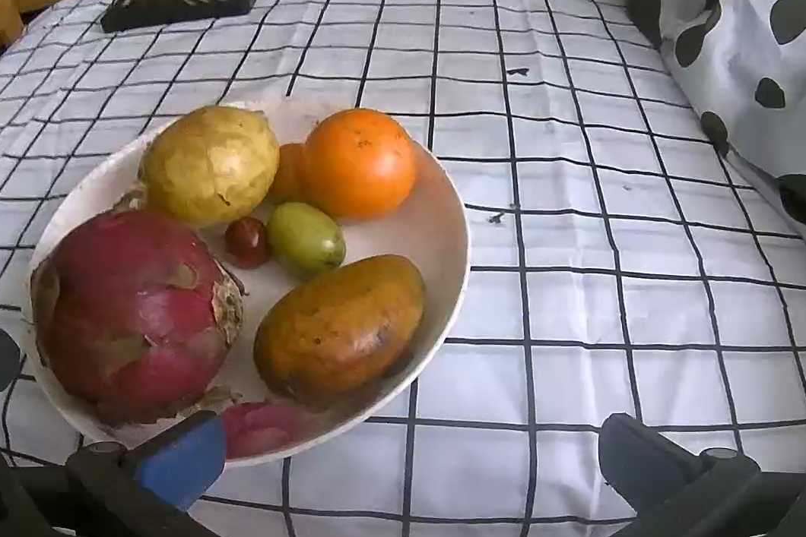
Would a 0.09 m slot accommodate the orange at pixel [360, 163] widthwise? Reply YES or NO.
YES

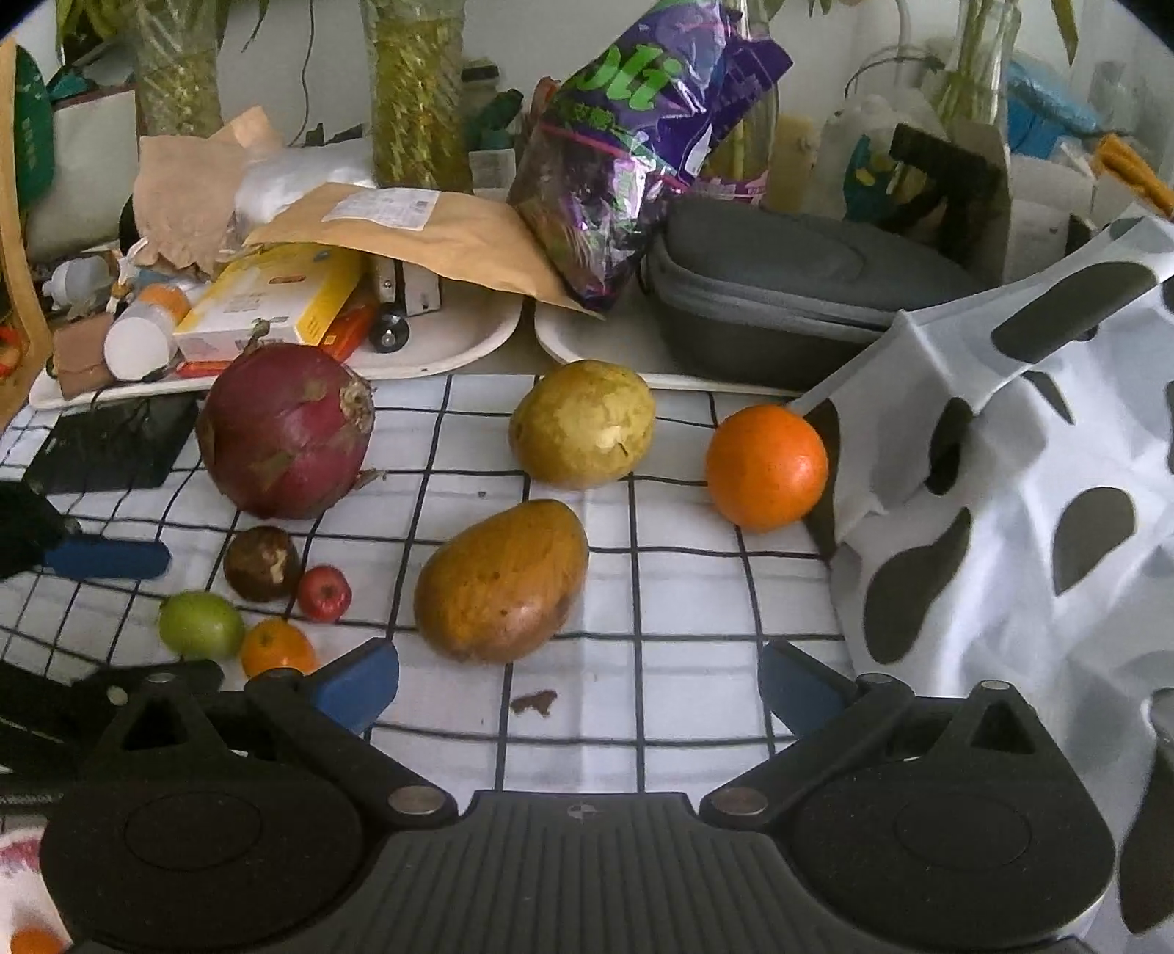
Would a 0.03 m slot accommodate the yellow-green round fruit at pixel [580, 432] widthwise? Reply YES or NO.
NO

